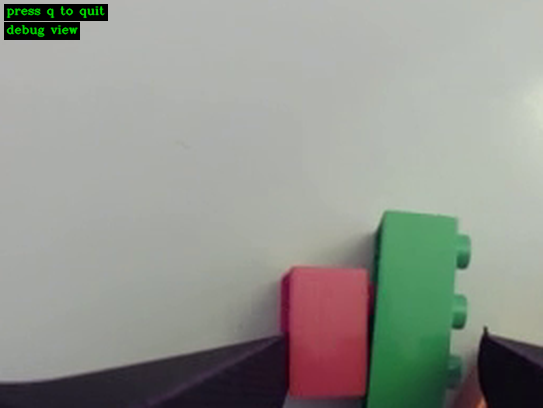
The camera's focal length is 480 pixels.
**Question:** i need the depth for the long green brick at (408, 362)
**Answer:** 12 centimeters

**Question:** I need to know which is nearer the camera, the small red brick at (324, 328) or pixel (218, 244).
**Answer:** the small red brick at (324, 328)

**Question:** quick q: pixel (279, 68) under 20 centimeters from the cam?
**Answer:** yes

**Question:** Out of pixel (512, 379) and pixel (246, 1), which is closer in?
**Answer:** pixel (512, 379)

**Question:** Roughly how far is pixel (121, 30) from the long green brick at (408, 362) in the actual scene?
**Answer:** 16 centimeters

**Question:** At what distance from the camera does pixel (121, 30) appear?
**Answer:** 18 centimeters

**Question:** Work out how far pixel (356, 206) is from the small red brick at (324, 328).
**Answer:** 4 centimeters

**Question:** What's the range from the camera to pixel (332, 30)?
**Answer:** 16 centimeters

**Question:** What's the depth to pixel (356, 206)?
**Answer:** 15 centimeters

